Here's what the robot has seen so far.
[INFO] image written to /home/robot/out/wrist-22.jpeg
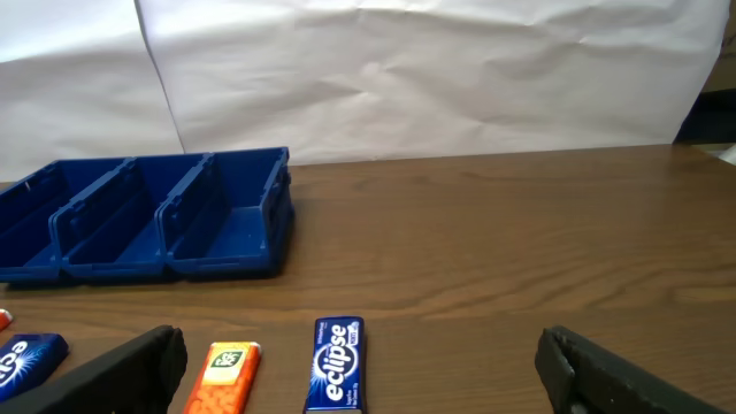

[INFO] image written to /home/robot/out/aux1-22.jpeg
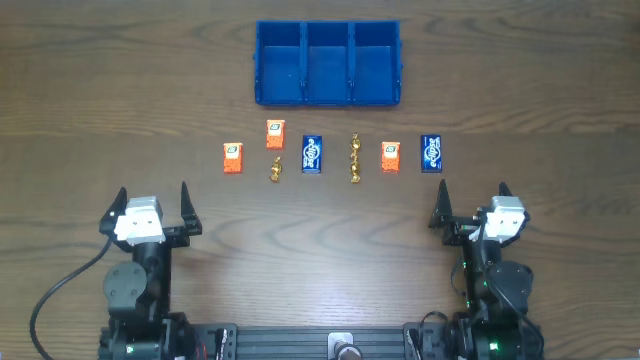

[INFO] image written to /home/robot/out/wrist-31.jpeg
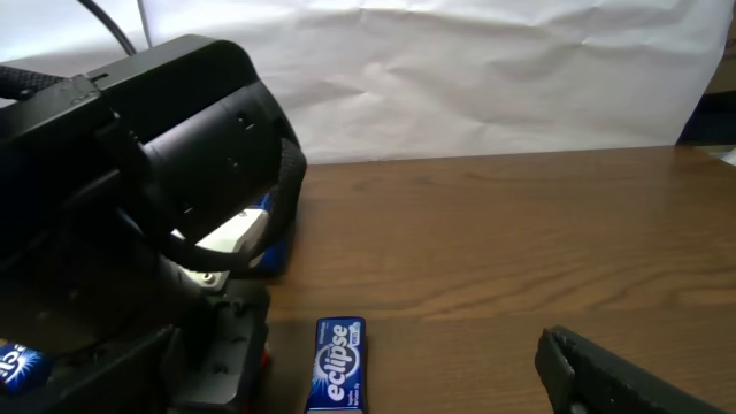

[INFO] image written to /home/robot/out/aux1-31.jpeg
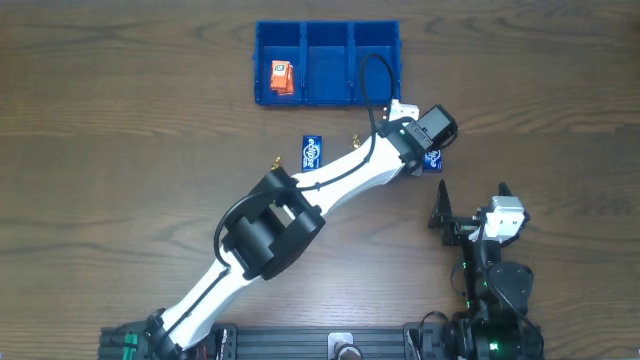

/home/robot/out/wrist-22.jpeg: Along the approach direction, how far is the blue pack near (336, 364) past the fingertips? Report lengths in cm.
around 11 centimetres

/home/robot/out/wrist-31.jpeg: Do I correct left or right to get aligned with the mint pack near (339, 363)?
left

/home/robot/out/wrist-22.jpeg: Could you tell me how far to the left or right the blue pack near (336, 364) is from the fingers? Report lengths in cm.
2 centimetres left

